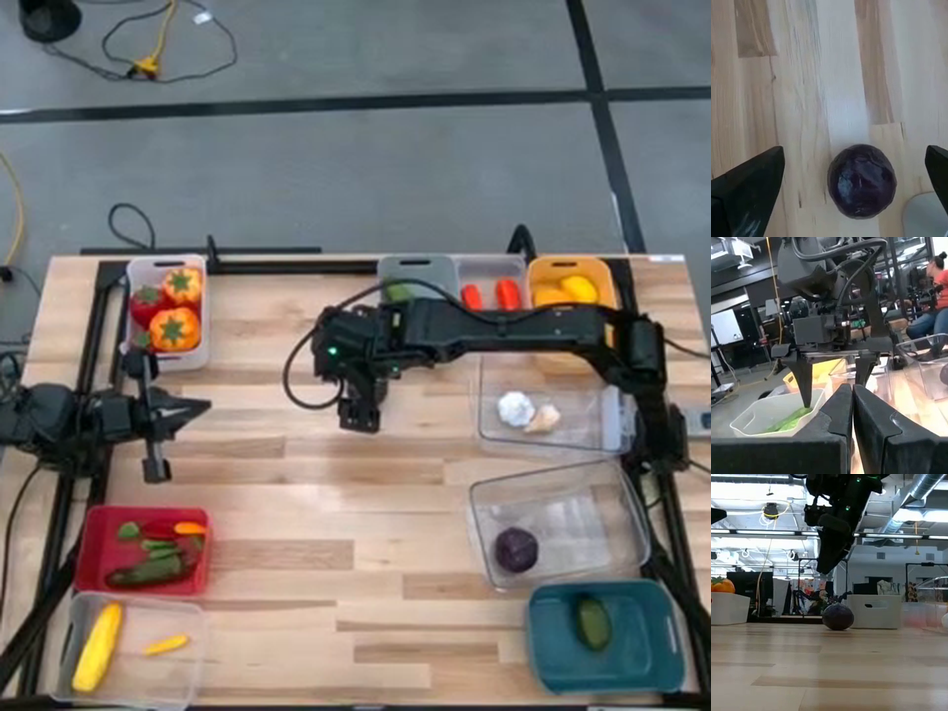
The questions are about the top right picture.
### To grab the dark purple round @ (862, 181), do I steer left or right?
right

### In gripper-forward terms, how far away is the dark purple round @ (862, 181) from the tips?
approx. 5.2 cm

